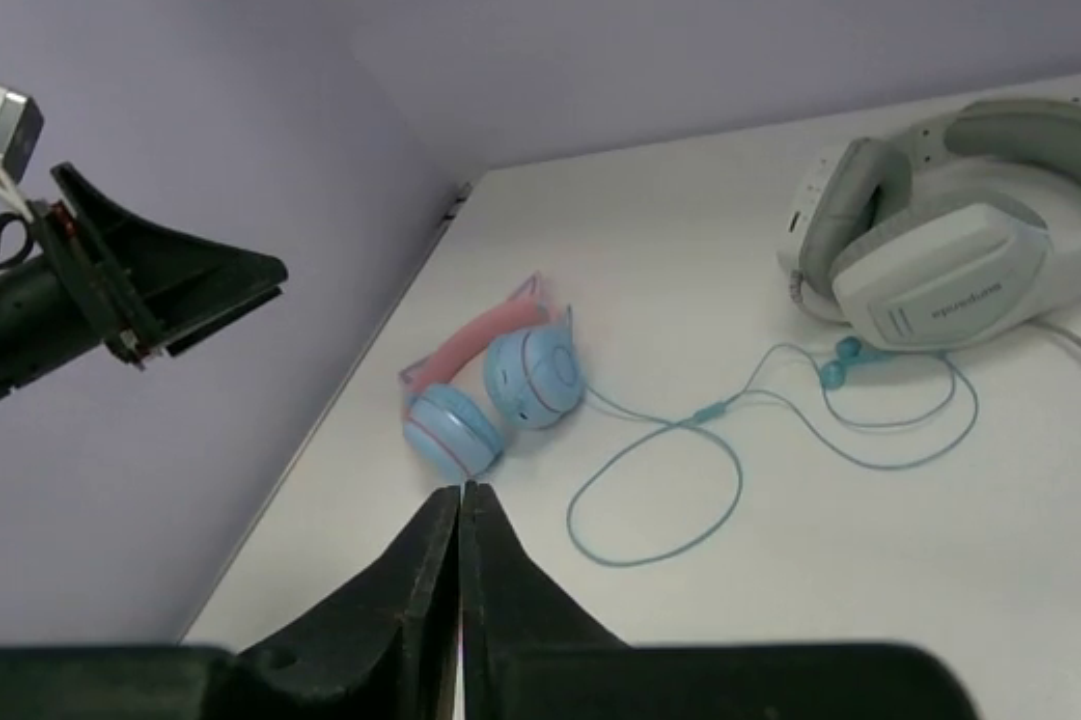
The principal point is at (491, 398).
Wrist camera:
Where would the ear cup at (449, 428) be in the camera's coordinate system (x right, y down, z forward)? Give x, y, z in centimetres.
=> -3.3, 2.4, 63.9
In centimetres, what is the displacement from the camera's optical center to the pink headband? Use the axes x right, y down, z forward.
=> 3.1, -7.9, 74.4
